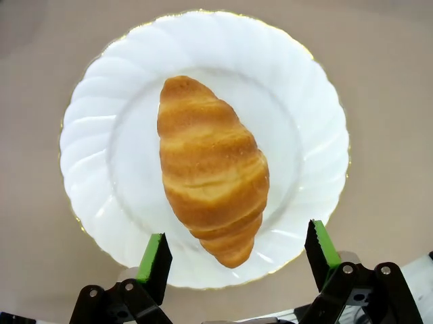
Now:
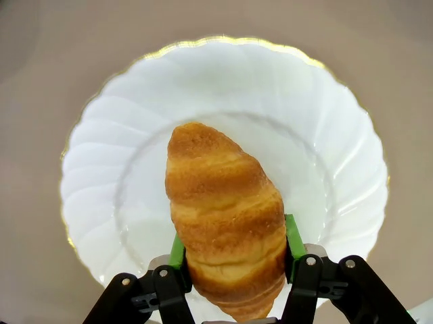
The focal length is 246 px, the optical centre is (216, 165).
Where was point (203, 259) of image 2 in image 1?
[188, 182]
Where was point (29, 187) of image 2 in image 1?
[29, 148]
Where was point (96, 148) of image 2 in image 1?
[95, 102]
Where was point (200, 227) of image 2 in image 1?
[183, 154]
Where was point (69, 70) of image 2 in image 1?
[73, 41]
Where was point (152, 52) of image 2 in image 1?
[145, 22]
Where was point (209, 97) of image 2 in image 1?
[189, 56]
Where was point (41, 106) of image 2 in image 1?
[46, 72]
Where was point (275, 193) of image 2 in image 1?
[246, 130]
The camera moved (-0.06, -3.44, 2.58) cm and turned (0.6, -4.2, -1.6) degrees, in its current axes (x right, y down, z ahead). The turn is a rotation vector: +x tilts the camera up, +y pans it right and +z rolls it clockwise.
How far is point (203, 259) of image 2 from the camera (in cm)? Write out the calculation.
Same point in image 1: (188, 182)
Lens distortion: too large to triangulate
Estimated depth: about 11.2 cm
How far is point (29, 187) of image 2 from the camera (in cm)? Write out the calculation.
Same point in image 1: (29, 148)
Lens distortion: too large to triangulate
Estimated depth: about 15.3 cm
